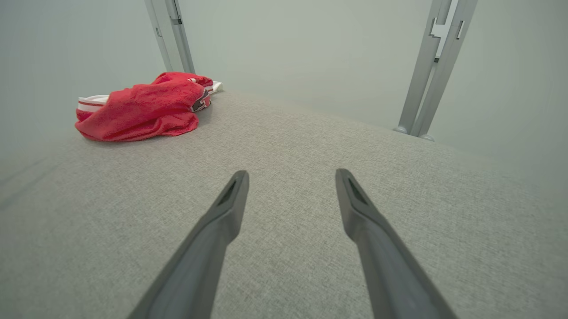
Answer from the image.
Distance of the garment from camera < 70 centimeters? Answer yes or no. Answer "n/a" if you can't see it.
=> Yes.
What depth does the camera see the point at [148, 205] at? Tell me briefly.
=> Depth: 21.6 centimeters.
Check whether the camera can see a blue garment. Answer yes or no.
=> No.
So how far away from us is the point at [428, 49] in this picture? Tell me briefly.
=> Approximately 49.3 centimeters.
